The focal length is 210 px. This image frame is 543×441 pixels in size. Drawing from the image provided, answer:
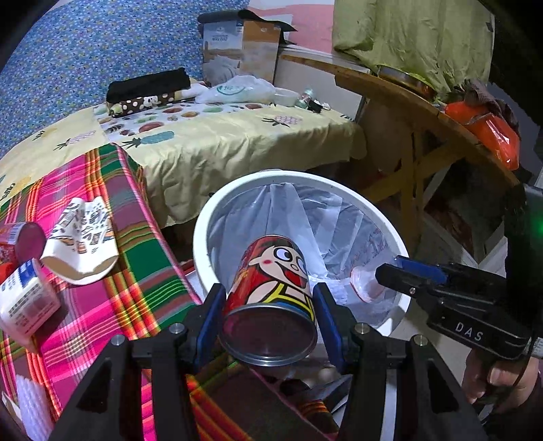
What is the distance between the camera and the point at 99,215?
0.495 ft

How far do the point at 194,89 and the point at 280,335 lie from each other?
1.10 meters

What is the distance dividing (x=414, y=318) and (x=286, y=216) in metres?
0.81

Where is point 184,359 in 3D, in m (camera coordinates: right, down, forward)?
(-0.030, 0.045, 0.061)

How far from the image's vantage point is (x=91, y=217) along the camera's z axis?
0.492 feet

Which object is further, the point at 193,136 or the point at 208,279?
the point at 193,136

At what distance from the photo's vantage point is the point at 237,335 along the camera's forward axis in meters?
0.09

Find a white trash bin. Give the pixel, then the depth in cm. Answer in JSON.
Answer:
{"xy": [200, 217], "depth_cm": 19.6}

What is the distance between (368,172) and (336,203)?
87.3 cm

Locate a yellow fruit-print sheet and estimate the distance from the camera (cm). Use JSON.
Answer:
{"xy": [237, 142], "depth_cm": 54.1}

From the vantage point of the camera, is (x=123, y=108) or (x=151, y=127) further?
(x=123, y=108)

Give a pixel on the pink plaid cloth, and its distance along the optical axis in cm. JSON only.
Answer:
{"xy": [135, 257], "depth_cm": 15.7}

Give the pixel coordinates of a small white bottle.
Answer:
(24, 299)

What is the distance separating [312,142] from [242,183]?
574 millimetres

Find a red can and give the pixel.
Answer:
[17, 241]

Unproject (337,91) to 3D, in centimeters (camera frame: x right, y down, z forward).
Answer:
(37.1, -76.5, 88.8)

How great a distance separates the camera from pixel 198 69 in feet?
3.30

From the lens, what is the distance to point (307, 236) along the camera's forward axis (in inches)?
13.38

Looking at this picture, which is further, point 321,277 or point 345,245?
point 321,277

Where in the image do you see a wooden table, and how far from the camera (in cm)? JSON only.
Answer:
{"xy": [424, 112], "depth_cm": 24.4}

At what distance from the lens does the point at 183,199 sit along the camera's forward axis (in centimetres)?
51.4

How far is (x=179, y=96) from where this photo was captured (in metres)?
0.77

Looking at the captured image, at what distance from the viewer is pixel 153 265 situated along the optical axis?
158mm
